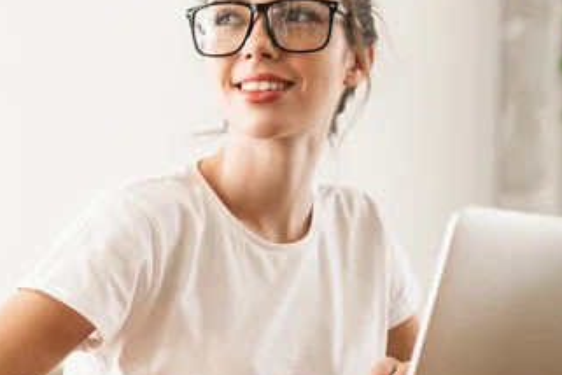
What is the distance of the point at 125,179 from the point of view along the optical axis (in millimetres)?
3505

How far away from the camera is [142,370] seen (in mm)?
1620

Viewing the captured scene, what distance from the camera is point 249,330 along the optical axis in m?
1.65

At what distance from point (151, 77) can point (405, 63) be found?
2.37 feet

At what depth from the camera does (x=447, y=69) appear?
3.81m

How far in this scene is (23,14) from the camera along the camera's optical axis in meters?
3.43

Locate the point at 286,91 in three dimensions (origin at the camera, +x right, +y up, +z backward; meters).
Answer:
(0.01, 0.12, -1.65)

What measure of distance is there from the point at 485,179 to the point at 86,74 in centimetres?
116

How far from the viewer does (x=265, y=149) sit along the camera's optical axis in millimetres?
1692

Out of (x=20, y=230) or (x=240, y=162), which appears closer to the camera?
(x=240, y=162)

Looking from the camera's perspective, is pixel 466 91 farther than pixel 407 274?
Yes

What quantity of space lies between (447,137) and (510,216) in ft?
9.29

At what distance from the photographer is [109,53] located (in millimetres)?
3504

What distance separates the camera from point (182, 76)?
3.56 meters

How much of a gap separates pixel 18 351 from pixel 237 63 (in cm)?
45

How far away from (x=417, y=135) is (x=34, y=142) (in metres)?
1.06

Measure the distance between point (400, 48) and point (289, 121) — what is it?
215 cm

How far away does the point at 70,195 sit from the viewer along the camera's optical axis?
11.3ft

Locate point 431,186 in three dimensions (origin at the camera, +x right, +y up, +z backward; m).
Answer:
(0.42, 0.00, -3.79)

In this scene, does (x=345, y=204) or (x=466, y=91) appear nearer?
(x=345, y=204)

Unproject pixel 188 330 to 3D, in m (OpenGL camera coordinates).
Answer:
(-0.11, -0.17, -1.62)
